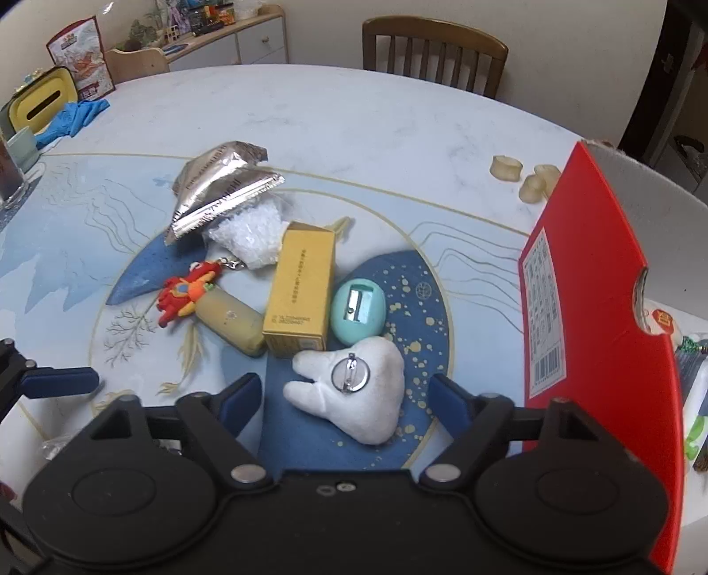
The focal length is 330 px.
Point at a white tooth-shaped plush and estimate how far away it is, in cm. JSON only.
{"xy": [367, 414], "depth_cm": 14.4}
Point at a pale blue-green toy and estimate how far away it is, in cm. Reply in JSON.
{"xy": [357, 316], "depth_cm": 17.7}
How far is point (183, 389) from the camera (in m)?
0.17
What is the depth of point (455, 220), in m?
0.24
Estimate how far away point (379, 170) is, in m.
0.28
